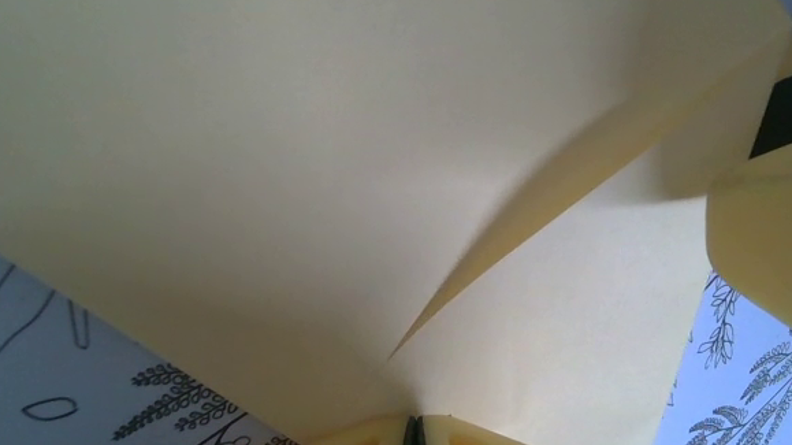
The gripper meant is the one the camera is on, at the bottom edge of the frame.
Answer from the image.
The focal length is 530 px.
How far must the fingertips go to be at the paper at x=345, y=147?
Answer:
5.2 centimeters
